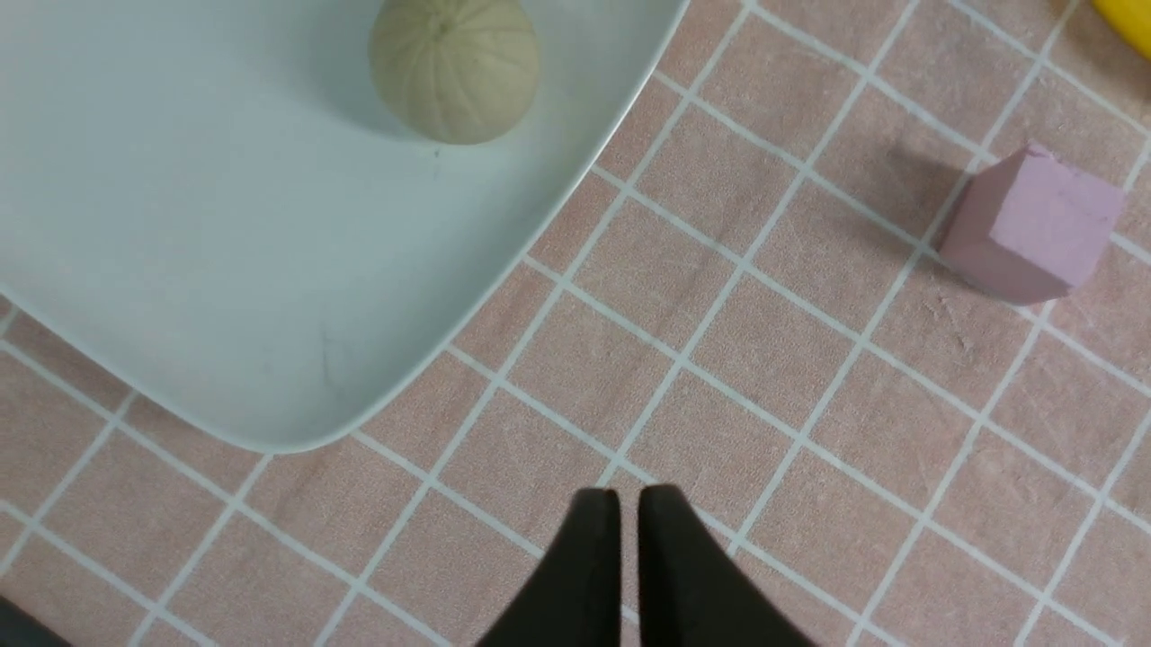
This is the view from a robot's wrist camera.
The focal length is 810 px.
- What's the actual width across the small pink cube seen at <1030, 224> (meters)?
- 0.049 meters.
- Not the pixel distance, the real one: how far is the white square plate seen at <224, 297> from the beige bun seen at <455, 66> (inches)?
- 4.4 inches.
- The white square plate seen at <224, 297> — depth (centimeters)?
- 27.4 centimeters.
